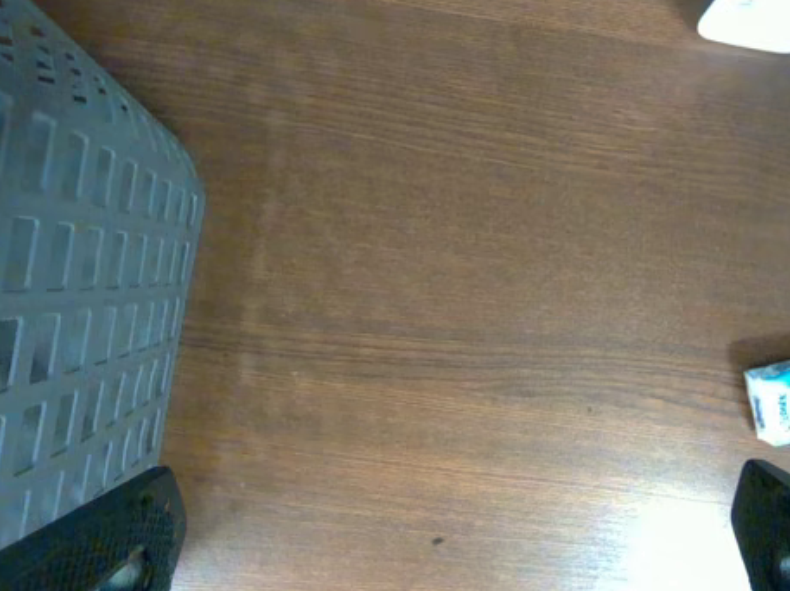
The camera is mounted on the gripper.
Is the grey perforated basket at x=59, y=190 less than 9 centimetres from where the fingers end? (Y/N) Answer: N
